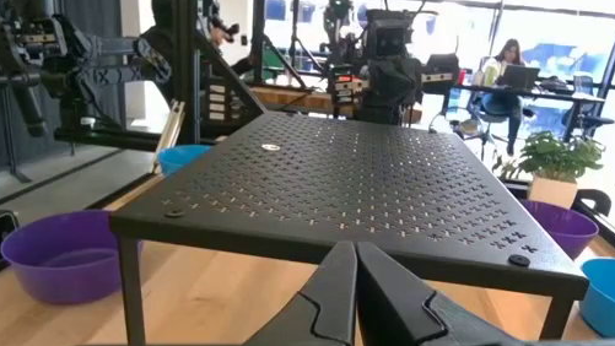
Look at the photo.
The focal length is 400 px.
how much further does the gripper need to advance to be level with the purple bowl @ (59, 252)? approximately 10.5 inches
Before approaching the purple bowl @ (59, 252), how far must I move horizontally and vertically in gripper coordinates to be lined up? left by 11.3 inches; down by 5.6 inches
